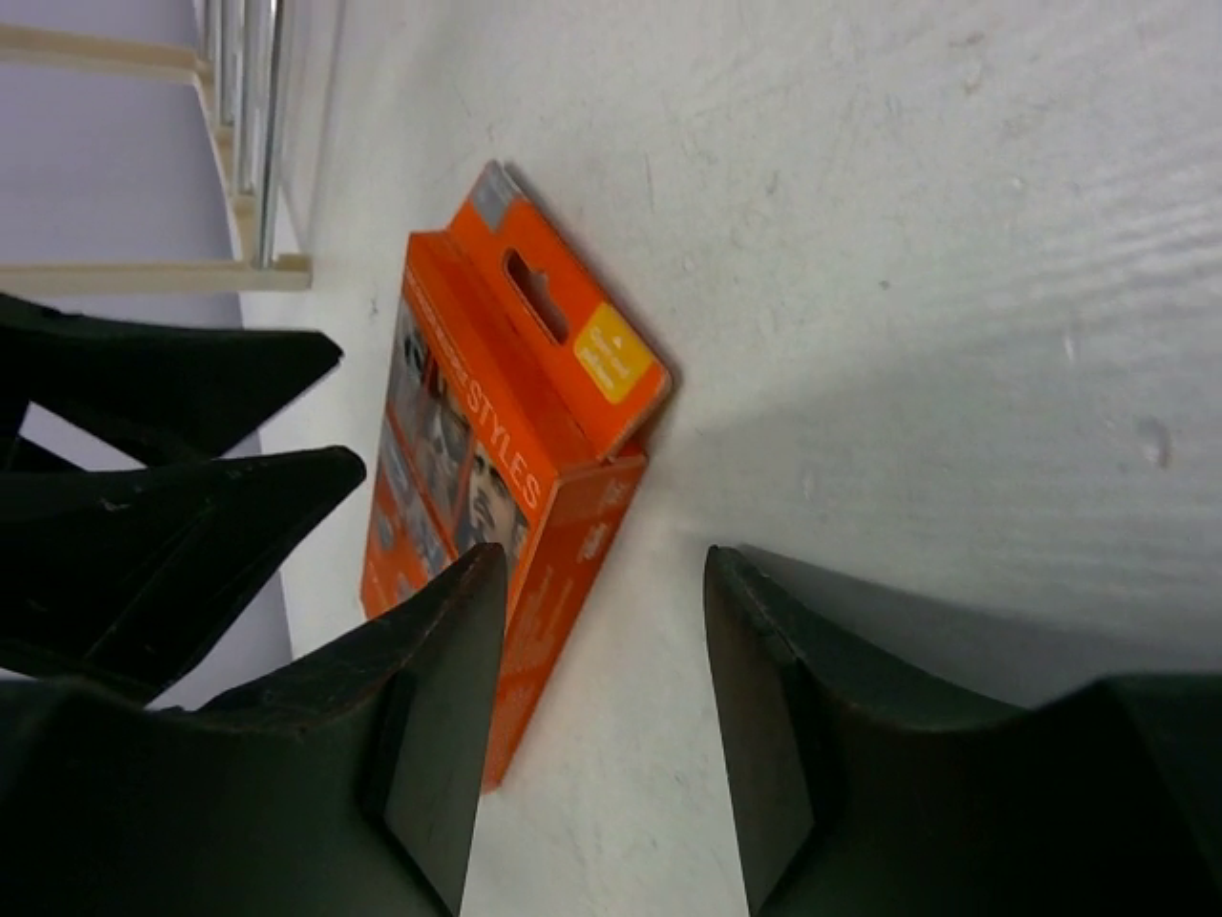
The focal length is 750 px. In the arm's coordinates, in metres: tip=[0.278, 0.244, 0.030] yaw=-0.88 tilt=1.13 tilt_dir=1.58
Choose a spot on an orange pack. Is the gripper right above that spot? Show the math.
Orange pack: at (524, 381)
Where the gripper would land: (684, 529)
Gap right in the picture ≈ -0.037 m
Gap up in the picture ≈ 0.028 m
Picture right, in the arm's axes = (cos(yaw), sin(yaw)) = (cos(-0.88), sin(-0.88)) = (0.637, -0.771)
Picture up, in the arm's axes = (-sin(yaw), cos(yaw)) = (0.771, 0.637)
Move = gap right · picture right + gap up · picture up = -0.037 · (0.637, -0.771) + 0.028 · (0.771, 0.637) = (-0.002, 0.046) m
New position = tip + move = (0.278, 0.244) + (-0.002, 0.046) = (0.276, 0.290) m
Length of the move = √((-0.002)² + 0.046²) = 0.046 m
Lined up (within 0.02 m)? 0.046 ≥ 0.02, so no
